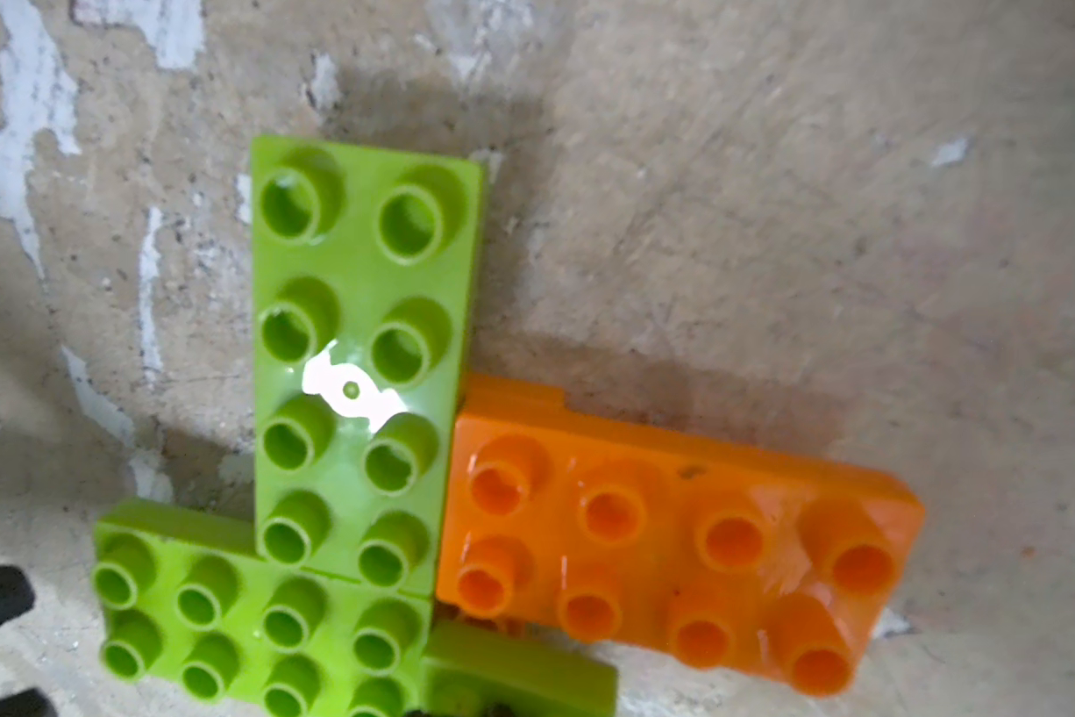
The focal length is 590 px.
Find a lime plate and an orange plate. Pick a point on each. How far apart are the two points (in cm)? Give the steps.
Lime plate: at (525, 682), depth ≈ 9.3 cm
Orange plate: at (678, 537), depth ≈ 8.4 cm
Offset in the image plane ≈ 3.1 cm
Depth offset = 9.3 - 8.4 = 0.9 cm
Straight-line distance = sqrt(offset in the image plane^2 + depth offset^2) = sqrt(3.1^2 + 0.9^2) = 3.2 cm
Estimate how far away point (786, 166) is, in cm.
8.5
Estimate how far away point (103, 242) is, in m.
0.110
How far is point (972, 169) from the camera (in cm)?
8.1
